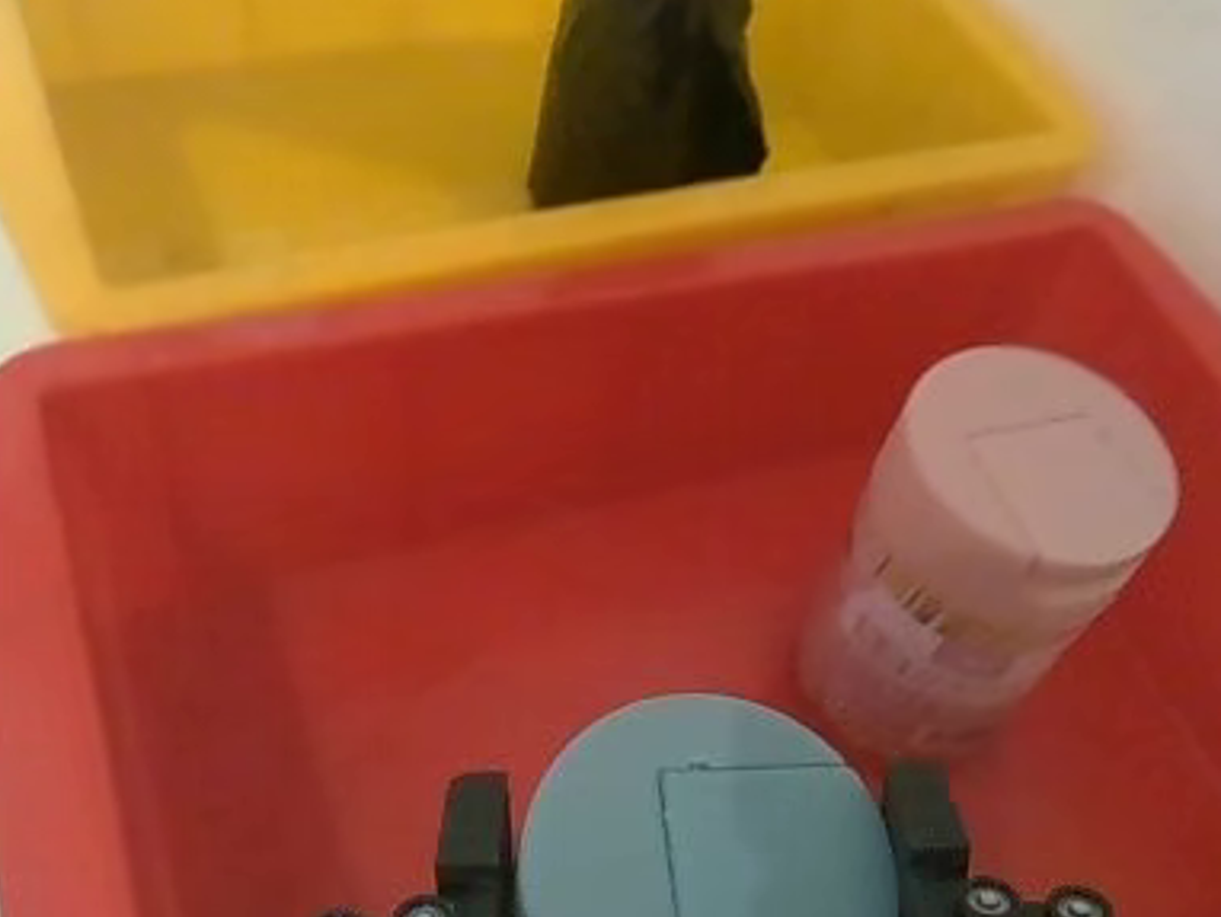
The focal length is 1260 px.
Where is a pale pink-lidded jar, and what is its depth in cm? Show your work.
Position in the image: (1021, 496)
Edge pixels: (864, 502), (1095, 617)
Span in the image = √((1095 - 864)² + (617 - 502)²) = 258 px
Actual span ≈ 4.4 cm
Distance from the camera = focal length × actual span / span in the image = 1260 × 4.4 / 258 = 21.5 cm
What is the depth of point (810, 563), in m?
0.291
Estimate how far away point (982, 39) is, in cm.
31.7
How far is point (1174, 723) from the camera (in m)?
0.279
